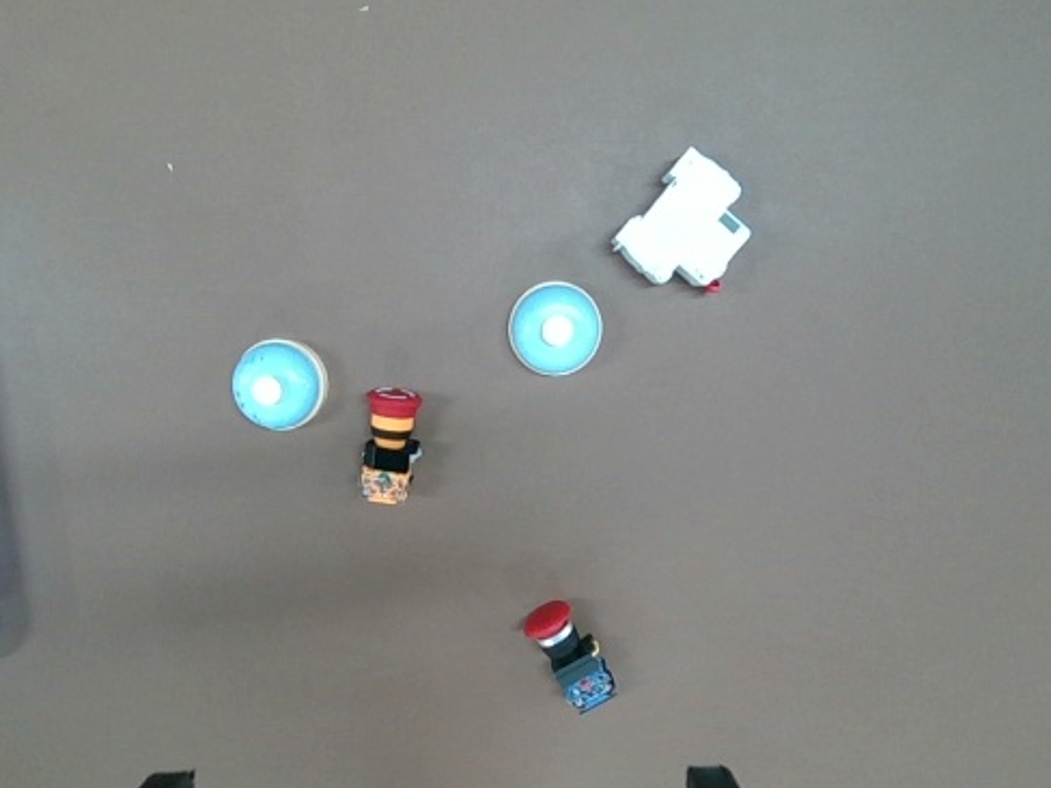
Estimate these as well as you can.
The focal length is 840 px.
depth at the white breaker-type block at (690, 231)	53.2 cm.
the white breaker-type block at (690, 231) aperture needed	7.9 cm.
